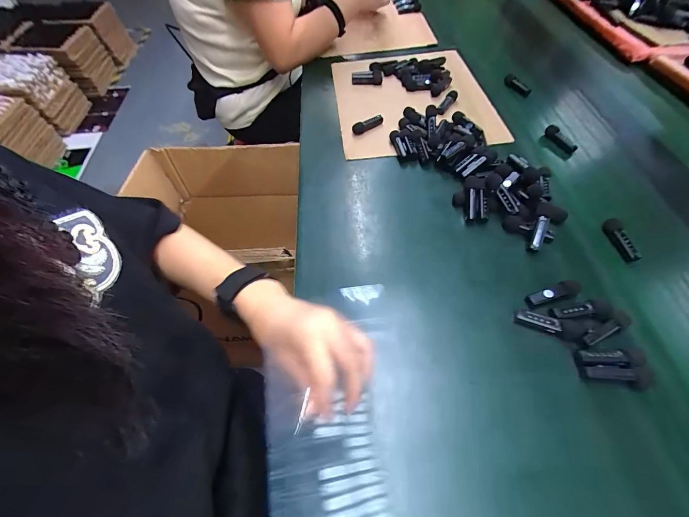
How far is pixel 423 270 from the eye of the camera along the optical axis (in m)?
0.422

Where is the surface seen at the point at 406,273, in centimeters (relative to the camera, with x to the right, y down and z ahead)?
(8.5, 2.1, 42.0)

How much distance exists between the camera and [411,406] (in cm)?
33.1

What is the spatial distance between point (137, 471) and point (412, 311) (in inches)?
11.90

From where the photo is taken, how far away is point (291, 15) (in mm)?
652

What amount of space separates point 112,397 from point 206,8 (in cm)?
87.2

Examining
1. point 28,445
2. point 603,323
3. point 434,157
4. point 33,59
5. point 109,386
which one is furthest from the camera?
point 33,59

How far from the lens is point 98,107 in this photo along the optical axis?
212.1cm

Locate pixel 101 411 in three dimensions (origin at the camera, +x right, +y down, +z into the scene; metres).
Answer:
(-0.134, 0.084, 0.169)

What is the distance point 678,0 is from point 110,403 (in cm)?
125.6

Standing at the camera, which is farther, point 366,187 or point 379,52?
point 379,52

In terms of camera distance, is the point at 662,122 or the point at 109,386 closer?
the point at 109,386

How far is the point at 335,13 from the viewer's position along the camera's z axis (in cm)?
74.6

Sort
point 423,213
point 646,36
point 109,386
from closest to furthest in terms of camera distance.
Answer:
1. point 109,386
2. point 423,213
3. point 646,36

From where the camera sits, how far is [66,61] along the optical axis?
194.5cm

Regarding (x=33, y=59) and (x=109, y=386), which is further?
(x=33, y=59)

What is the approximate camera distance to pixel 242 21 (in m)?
0.711

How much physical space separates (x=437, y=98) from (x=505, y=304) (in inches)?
17.80

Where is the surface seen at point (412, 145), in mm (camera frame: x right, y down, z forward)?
(120, -200, 540)

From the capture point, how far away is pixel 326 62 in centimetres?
74.4

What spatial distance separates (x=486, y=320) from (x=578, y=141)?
397 millimetres

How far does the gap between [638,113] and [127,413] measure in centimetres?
97.4

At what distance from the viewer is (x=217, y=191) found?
0.810 meters
